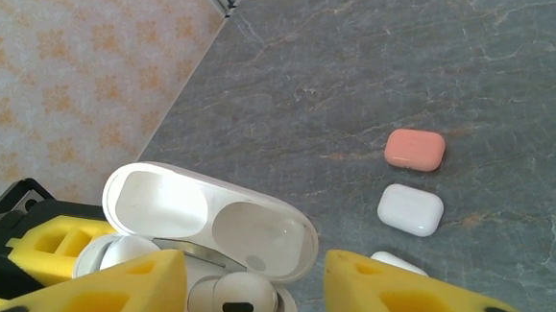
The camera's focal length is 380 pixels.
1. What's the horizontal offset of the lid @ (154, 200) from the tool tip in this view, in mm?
left: 28 mm
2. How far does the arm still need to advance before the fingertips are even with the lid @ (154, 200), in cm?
~1.6 cm
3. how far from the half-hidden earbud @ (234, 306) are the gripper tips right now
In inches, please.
~0.4 in
